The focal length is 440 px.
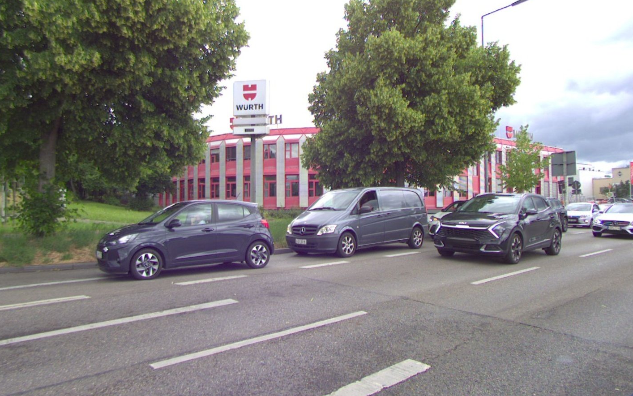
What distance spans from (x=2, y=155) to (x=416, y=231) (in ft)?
38.8

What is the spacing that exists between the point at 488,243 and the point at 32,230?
11.4 meters

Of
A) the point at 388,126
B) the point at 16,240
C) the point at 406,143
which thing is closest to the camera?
the point at 16,240

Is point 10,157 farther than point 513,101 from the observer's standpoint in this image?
No

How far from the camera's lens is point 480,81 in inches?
793

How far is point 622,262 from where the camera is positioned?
1085 cm

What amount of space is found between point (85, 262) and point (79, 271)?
2.40ft

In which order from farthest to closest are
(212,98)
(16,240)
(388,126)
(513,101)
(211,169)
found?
(211,169) → (513,101) → (388,126) → (212,98) → (16,240)

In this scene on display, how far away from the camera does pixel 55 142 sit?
1188 cm

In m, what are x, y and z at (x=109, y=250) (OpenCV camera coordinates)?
(-3.79, 0.93, 7.85)

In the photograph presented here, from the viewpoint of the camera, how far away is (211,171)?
43639 millimetres

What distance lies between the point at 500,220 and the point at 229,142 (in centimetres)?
3456

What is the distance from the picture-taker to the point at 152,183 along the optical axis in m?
41.4

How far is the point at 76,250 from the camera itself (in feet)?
35.1

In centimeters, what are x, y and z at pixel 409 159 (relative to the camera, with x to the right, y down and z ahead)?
(412, -167, 2032)

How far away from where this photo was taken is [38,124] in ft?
35.5

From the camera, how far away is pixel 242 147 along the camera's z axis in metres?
41.5

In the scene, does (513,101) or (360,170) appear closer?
(360,170)

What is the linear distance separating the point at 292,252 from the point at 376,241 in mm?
2387

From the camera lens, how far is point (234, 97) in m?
26.9

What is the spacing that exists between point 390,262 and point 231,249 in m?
3.60

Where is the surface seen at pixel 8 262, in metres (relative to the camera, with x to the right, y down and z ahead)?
(-6.92, 1.39, 9.39)

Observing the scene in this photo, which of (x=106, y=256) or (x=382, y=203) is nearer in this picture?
(x=106, y=256)
